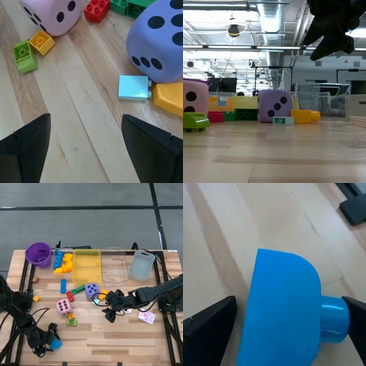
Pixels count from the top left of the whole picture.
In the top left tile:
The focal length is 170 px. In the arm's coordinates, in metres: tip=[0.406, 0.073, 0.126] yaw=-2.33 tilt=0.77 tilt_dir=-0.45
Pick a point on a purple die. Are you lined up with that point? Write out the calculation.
Purple die: at (175, 37)
Spot straight below the gripper: (106, 139)
Offset right in the image ≈ 0.084 m
Offset up in the image ≈ 0.093 m
Image right, in the arm's axes = (cos(yaw), sin(yaw)) = (cos(-2.33), sin(-2.33)) = (-0.688, -0.725)
Image up, in the arm's axes = (-sin(yaw), cos(yaw)) = (0.725, -0.688)
Move = offset right × image right + offset up × image up = 0.084 × (-0.688, -0.725) + 0.093 × (0.725, -0.688) = (0.010, -0.125) m
Target = tip + move = (0.406, 0.073) + (0.010, -0.125) = (0.416, -0.052) m
Distance to move = √(0.010² + (-0.125)²) = 0.125 m
Lined up (within 0.02 m)? 0.125 ≥ 0.02, so no
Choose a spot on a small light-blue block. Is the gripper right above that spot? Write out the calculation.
Small light-blue block: at (134, 87)
Spot straight below the gripper: (106, 139)
Offset right in the image ≈ 0.043 m
Offset up in the image ≈ 0.066 m
Image right, in the arm's axes = (cos(yaw), sin(yaw)) = (cos(-2.33), sin(-2.33)) = (-0.688, -0.725)
Image up, in the arm's axes = (-sin(yaw), cos(yaw)) = (0.725, -0.688)
Move = offset right × image right + offset up × image up = 0.043 × (-0.688, -0.725) + 0.066 × (0.725, -0.688) = (0.018, -0.077) m
Target = tip + move = (0.406, 0.073) + (0.018, -0.077) = (0.424, -0.004) m
Distance to move = √(0.018² + (-0.077)²) = 0.079 m
Lined up (within 0.02 m)? 0.079 ≥ 0.02, so no
